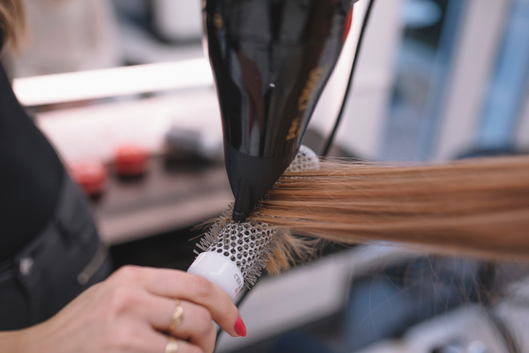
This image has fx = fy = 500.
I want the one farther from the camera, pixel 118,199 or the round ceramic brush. pixel 118,199
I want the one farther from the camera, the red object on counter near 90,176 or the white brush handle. the red object on counter
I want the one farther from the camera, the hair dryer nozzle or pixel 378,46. pixel 378,46
